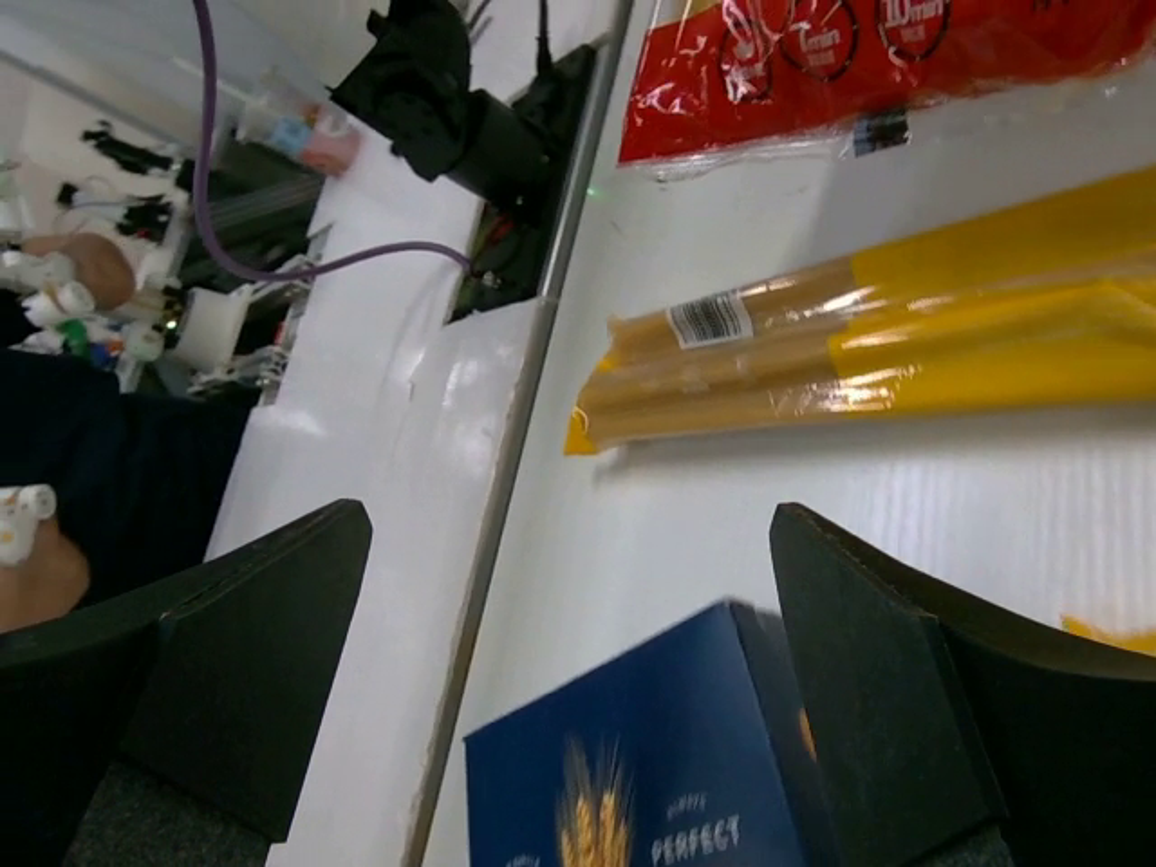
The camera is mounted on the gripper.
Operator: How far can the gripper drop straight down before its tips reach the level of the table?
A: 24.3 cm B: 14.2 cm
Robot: B
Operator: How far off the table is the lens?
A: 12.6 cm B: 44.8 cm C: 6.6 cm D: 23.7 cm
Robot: D
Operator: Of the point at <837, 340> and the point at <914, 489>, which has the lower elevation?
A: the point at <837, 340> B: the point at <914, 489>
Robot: B
